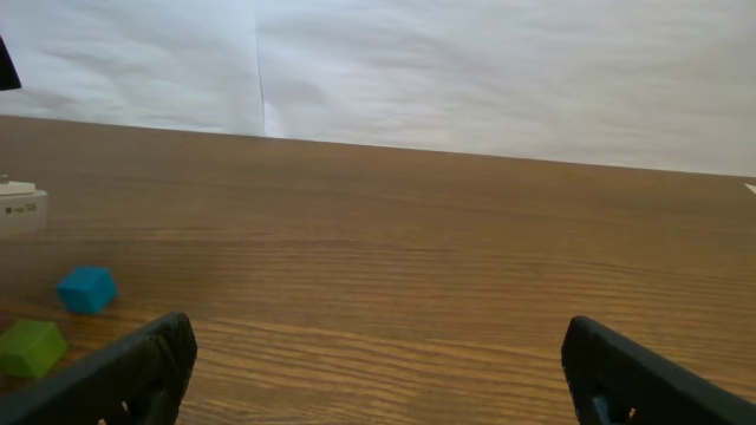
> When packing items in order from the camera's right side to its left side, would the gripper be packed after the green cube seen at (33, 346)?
no
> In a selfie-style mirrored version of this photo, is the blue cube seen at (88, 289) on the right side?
yes
